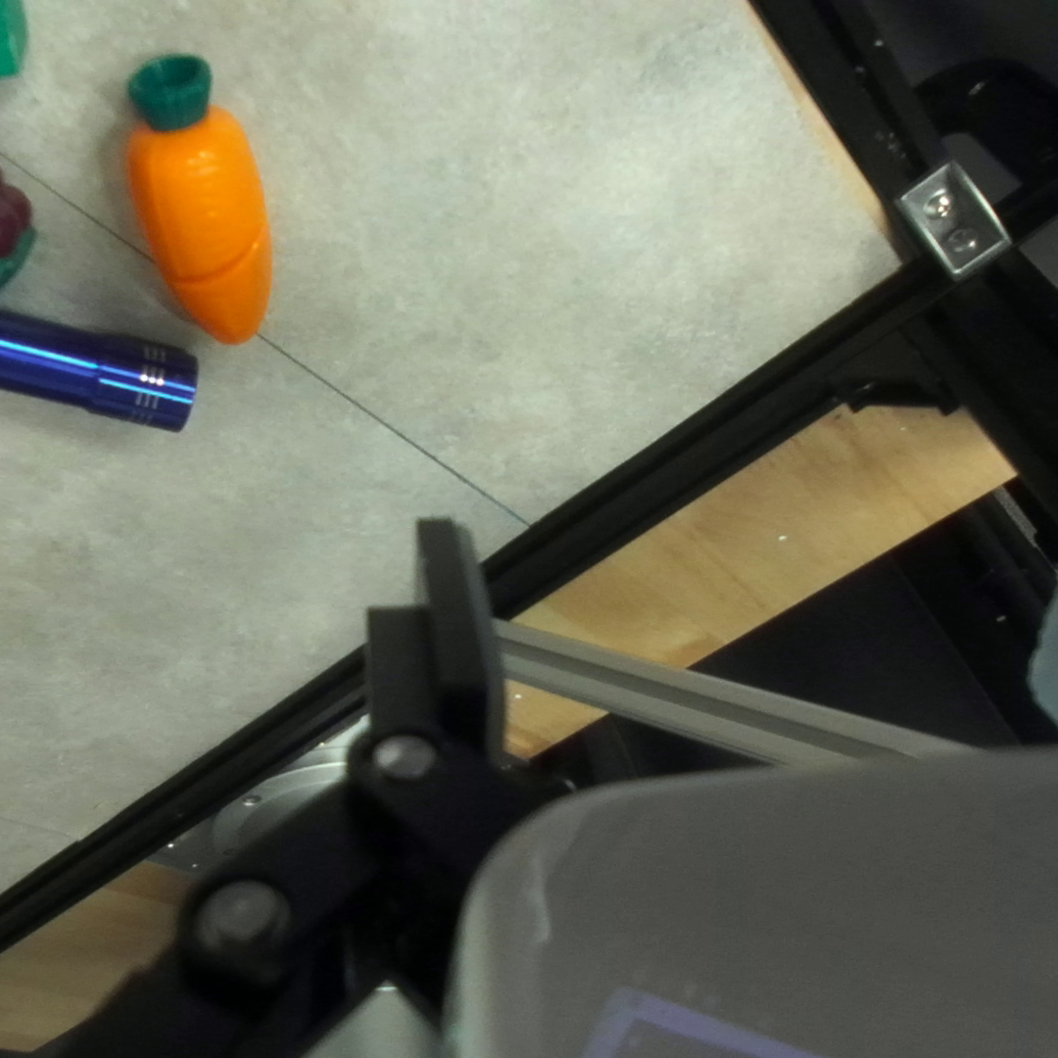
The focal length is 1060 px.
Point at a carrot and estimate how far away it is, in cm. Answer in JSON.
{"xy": [196, 189], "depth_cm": 26.7}
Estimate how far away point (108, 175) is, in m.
0.29
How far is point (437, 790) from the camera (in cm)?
10.2
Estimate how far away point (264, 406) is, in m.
0.36
